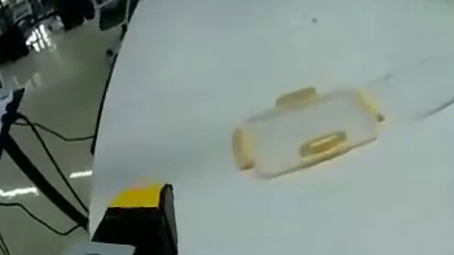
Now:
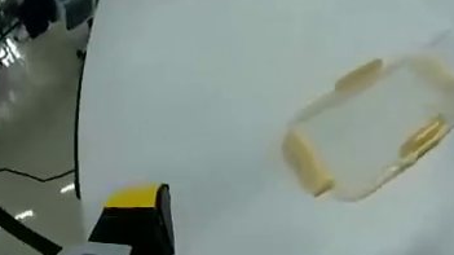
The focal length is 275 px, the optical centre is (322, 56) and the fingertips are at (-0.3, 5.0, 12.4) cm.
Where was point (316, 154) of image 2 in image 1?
[247, 144]
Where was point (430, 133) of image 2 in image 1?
[327, 144]
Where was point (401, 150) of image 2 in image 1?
[300, 151]
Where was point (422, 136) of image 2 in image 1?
[317, 144]
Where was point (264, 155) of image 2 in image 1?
[218, 139]
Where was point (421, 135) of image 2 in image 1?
[316, 143]
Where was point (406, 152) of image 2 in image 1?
[305, 152]
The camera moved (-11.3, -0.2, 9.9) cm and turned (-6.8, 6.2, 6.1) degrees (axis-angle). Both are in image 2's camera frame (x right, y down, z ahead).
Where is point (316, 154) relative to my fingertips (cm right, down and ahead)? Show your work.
Match in image 1: (247, 144)
Lens distortion: small
Without the rotation = (247, 144) rotated by (6.8, -6.2, -6.1) degrees = (225, 121)
Disparity in x = 225 - 316 = -91 px
Pixels from centre = 225 - 322 = -97 px
Depth = (focal length * move right - pixels from centre * move ahead) / disparity = (275 * (-11.3) - (-97) * 9.9) / (-91) = (-3107.5 - (-960.3)) / (-91) = -2147.2 / (-91) = 23.6 cm
Right of the camera ≈ -0.5 cm
Down from the camera ≈ 8.8 cm
From the fingertips = (right, down, depth) - fingertips = (-0.5, 8.8, 23.6) - (-0.3, 5.0, 12.4) = (-0.2, 3.8, 11.2) cm
Between the fingers? no
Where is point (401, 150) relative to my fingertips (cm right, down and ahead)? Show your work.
Match in image 1: (300, 151)
Lens distortion: small
Without the rotation = (300, 151) rotated by (6.8, -6.2, -6.1) degrees = (279, 120)
Disparity in x = 279 - 401 = -122 px
Pixels from centre = 279 - 322 = -43 px
Depth = (focal length * move right - pixels from centre * move ahead) / disparity = (275 * (-11.3) - (-43) * 9.9) / (-122) = (-3107.5 - (-425.7)) / (-122) = -2681.8 / (-122) = 22.0 cm
Right of the camera ≈ 6.8 cm
Down from the camera ≈ 8.1 cm
From the fingertips = (right, down, depth) - fingertips = (6.8, 8.1, 22.0) - (-0.3, 5.0, 12.4) = (7.1, 3.1, 9.6) cm
Between the fingers? no
